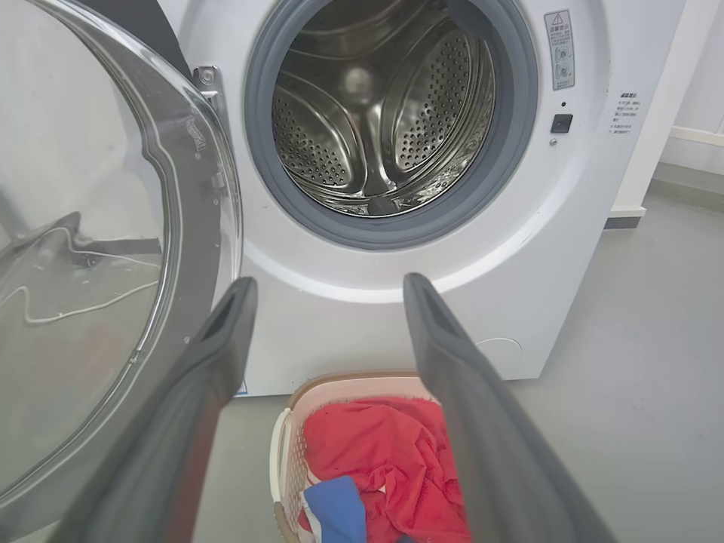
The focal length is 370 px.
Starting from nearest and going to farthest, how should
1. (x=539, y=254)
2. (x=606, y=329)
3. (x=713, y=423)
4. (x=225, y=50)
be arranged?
1. (x=225, y=50)
2. (x=539, y=254)
3. (x=713, y=423)
4. (x=606, y=329)

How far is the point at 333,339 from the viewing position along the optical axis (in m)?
0.58

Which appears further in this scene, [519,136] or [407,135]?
[407,135]

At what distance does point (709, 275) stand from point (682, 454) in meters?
0.69

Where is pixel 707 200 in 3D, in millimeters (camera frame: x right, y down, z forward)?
(1355, -279, 1447)

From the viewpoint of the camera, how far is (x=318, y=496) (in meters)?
0.43

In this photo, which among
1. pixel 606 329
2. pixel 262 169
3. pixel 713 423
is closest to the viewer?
pixel 262 169

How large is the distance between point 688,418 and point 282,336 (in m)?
0.73

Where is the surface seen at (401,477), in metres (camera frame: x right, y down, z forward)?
(0.049, 0.263, 0.479)

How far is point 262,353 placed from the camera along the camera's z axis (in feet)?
1.93

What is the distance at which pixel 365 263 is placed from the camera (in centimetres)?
53.0

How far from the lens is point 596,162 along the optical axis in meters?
0.46

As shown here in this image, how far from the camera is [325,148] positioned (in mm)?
802

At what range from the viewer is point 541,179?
486 millimetres

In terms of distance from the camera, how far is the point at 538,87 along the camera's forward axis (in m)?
0.42

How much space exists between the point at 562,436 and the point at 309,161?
713 mm

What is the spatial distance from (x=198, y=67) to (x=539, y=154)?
1.348 feet

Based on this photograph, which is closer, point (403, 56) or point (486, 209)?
point (486, 209)

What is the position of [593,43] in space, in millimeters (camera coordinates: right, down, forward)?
(251, -247, 394)

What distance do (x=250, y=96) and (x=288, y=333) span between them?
0.34 meters

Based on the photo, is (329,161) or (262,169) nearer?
(262,169)

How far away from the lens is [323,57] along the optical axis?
2.295 feet

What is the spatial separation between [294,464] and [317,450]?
0.04 metres
